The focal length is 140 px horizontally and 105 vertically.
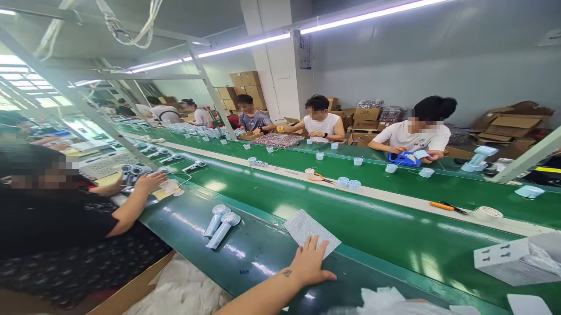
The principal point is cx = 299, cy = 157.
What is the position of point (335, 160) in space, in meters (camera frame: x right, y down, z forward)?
(0.277, 0.031, 1.063)

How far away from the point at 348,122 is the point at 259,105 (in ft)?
8.401

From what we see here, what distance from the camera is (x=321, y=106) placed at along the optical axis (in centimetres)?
127.6

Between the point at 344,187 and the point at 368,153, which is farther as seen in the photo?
the point at 368,153

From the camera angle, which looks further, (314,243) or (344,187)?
(344,187)

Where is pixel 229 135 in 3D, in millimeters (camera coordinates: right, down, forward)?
(-801, -331, 1601)

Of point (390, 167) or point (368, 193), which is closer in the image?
point (368, 193)

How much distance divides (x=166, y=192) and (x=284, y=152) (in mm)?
865

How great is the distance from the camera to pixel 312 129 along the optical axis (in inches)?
60.01

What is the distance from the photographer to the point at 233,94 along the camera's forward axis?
12.573 feet

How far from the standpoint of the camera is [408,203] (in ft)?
2.099

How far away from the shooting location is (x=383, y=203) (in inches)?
25.62

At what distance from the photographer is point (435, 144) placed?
3.350 feet

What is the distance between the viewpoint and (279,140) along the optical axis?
1405 millimetres

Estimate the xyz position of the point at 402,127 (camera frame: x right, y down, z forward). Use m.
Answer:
(0.864, -0.330, 1.156)

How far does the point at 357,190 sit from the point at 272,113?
3.958 meters

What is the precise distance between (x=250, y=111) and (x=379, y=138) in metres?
1.675

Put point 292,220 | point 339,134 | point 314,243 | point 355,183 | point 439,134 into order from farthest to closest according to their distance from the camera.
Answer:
1. point 339,134
2. point 439,134
3. point 355,183
4. point 292,220
5. point 314,243

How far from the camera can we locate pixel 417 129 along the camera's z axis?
1.073m

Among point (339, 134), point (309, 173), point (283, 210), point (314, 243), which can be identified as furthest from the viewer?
point (339, 134)

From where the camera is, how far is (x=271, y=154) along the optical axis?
3.983 ft

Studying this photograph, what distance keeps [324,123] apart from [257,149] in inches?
29.89

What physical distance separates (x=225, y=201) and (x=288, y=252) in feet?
1.521
